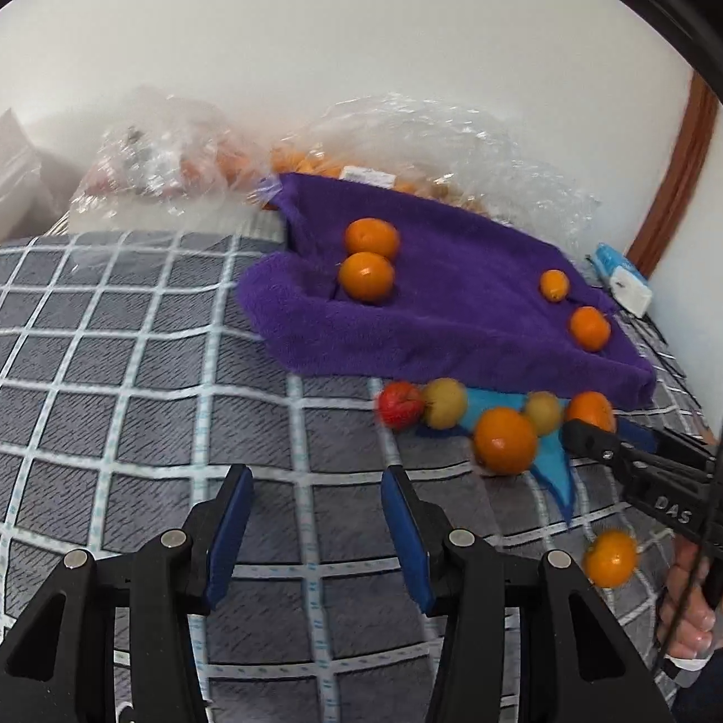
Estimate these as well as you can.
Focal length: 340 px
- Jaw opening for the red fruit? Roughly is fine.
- Roughly 0.02 metres
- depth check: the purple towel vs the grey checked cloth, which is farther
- The purple towel
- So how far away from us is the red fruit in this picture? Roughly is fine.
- Roughly 0.15 metres
